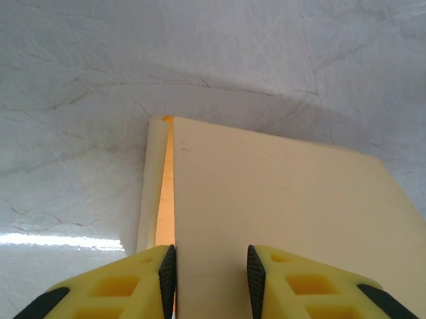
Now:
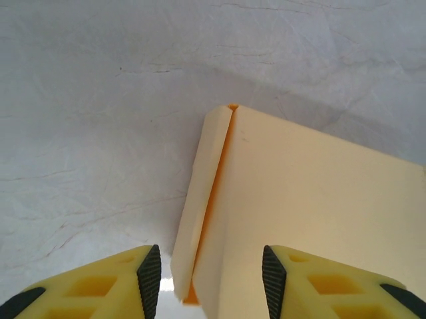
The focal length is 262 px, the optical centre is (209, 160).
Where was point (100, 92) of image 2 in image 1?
out of view
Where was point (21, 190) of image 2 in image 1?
[37, 21]
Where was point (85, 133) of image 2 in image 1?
out of view
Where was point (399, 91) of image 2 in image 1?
[393, 50]
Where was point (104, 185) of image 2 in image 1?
[130, 47]
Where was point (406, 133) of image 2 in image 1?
[390, 90]
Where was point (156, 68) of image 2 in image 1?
out of view
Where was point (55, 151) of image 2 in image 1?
out of view
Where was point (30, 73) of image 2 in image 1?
out of view
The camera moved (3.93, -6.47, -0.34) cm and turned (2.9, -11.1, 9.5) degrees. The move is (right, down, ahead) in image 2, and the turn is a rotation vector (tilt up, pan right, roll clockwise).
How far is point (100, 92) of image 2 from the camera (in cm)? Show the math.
Match in image 1: out of view, so can't triangulate
Depth ≈ 15.3 cm
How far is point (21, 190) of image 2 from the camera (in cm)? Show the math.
Match in image 1: (37, 21)
Lens distortion: small
With the camera's turn undone = (37, 21) rotated by (-2.9, 11.1, -9.5) degrees = (88, 73)
Disparity in y = 73 − 190 = -117 px
Pixels from centre = 73 − 160 = -87 px
Depth = (focal length × move down − pixels from centre × move ahead) ÷ disparity = (262 × (-6.47) − (-87) × (-0.34)) ÷ (-117) = (-1695.14 − 29.58) ÷ (-117) = -1724.72 ÷ (-117) = 14.7 cm
